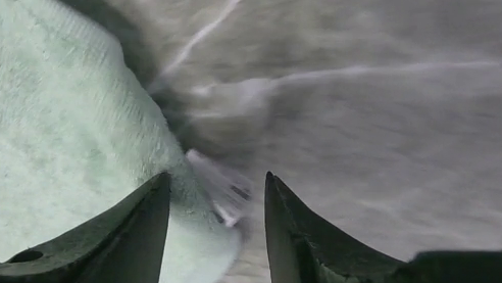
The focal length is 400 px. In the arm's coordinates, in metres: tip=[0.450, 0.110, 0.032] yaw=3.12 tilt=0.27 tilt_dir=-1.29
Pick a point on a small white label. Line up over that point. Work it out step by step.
Small white label: pixel (219, 188)
Spot straight below the gripper: (220, 158)
Offset right in the image ≈ -0.001 m
Offset up in the image ≈ -0.017 m
Image right, in the arm's axes = (cos(yaw), sin(yaw)) = (cos(3.12), sin(3.12)) = (-1.000, 0.022)
Image up, in the arm's axes = (-sin(yaw), cos(yaw)) = (-0.022, -1.000)
Move = offset right × image right + offset up × image up = -0.001 × (-1.000, 0.022) + (-0.017) × (-0.022, -1.000) = (0.001, 0.017) m
Goal = tip + move = (0.450, 0.110) + (0.001, 0.017) = (0.451, 0.127) m
Length of the move = √(0.001² + 0.017²) = 0.017 m
Already lined up (within 0.02 m)? 0.017 < 0.02, so yes
